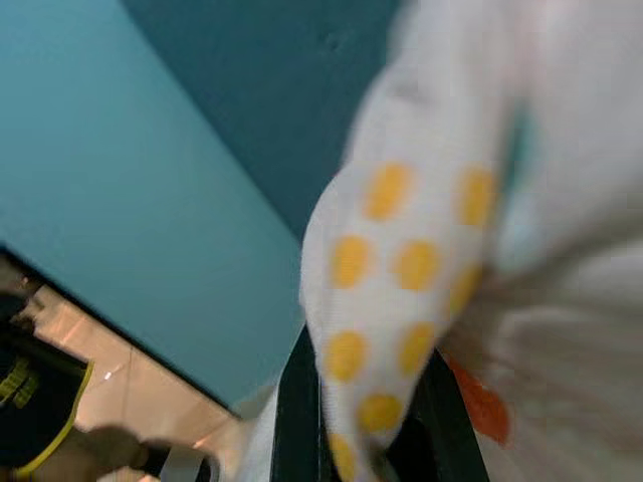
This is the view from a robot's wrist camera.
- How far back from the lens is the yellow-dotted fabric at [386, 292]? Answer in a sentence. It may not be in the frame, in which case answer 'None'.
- I'd estimate 6.2 cm.
